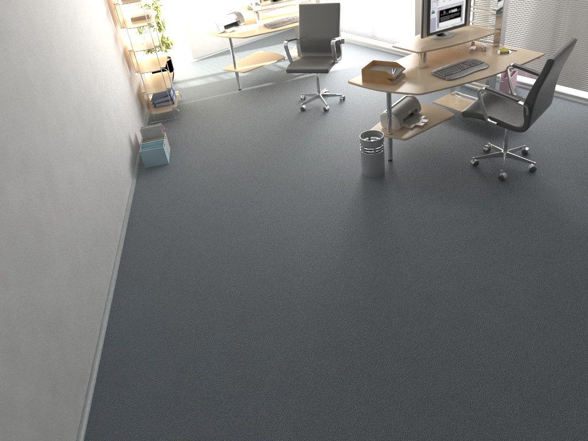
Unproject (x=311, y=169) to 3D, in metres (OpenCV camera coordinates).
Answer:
(0.17, -0.49, 4.82)

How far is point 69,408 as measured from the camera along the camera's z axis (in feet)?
9.03

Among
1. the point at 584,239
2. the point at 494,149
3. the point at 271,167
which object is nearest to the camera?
the point at 584,239

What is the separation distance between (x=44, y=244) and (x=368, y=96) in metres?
4.23

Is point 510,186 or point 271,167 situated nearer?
point 510,186

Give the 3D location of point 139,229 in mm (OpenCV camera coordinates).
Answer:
(-1321, 81, 4363)

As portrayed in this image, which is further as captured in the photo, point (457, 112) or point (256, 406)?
point (457, 112)

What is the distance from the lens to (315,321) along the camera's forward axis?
128 inches

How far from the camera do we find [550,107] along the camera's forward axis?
521 centimetres

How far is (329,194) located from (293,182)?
416mm

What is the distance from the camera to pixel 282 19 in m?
6.42

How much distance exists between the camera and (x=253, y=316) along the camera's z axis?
3.37 meters

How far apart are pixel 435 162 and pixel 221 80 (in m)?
3.68

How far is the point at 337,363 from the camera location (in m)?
2.98

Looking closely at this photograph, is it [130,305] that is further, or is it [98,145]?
[98,145]

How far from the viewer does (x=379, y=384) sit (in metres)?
2.82

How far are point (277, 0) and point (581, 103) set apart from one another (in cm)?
385

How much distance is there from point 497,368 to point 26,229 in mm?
2638

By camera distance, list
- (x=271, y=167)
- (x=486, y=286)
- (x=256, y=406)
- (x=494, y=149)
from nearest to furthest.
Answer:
(x=256, y=406) < (x=486, y=286) < (x=494, y=149) < (x=271, y=167)

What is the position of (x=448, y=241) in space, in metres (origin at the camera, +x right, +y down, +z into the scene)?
(1.13, 0.15, 3.72)

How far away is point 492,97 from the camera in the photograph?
431cm

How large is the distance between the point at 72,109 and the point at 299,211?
190cm

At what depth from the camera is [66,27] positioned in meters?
3.94
